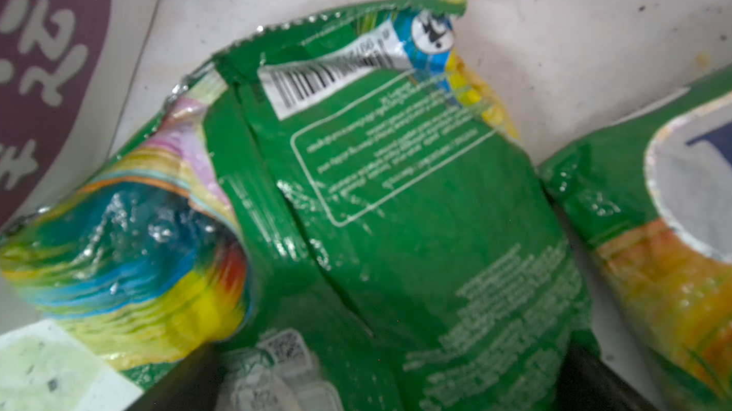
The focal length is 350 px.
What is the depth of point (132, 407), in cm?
7.1
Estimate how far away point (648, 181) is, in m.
0.08
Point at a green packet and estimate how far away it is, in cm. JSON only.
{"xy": [320, 221], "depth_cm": 7.2}
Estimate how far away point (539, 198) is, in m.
0.08
